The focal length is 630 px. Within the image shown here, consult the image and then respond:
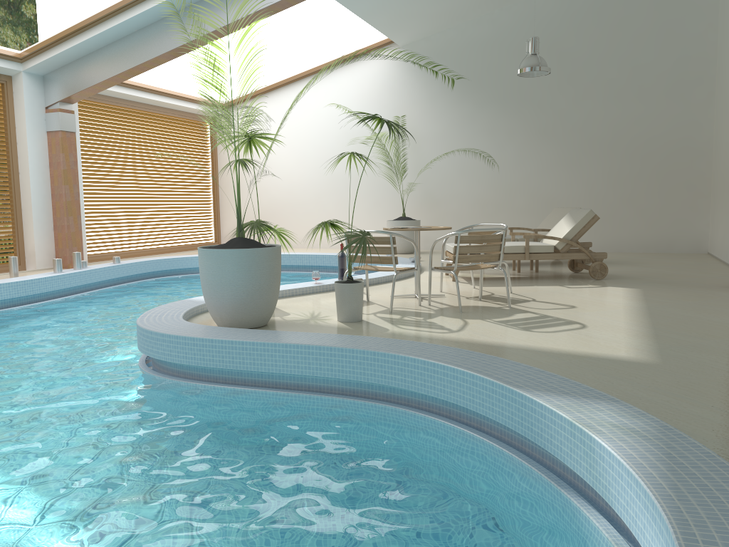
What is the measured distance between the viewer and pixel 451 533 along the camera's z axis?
2.35 m

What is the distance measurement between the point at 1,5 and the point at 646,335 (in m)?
21.2

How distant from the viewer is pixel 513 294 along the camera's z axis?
21.7 ft

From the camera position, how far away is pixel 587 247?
973cm

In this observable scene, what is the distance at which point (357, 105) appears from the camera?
1333 centimetres

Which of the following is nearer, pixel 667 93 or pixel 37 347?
pixel 37 347

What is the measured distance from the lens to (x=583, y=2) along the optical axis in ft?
37.8

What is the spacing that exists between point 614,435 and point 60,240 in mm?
9841

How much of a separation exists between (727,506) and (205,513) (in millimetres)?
1857

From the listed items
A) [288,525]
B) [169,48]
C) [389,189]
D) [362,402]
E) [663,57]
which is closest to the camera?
[288,525]

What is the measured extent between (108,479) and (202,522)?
666 millimetres

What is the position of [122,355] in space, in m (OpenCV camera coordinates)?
(-2.03, 0.68, 5.29)

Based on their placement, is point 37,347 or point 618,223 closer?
point 37,347

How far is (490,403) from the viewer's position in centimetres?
319

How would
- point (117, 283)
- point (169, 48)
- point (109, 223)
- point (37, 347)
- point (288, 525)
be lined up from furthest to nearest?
point (109, 223) → point (117, 283) → point (169, 48) → point (37, 347) → point (288, 525)

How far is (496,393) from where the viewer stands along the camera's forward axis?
3.15 m

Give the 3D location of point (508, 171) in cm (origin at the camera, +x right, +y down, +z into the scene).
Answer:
(281, -199, 1232)

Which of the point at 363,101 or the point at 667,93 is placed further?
the point at 363,101

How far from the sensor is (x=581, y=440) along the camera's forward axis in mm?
2495

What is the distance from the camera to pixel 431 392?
3.59 m

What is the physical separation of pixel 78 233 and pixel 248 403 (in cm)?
767

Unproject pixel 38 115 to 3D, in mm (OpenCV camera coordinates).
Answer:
(-5120, -2485, 9903)

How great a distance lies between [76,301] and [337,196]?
658cm
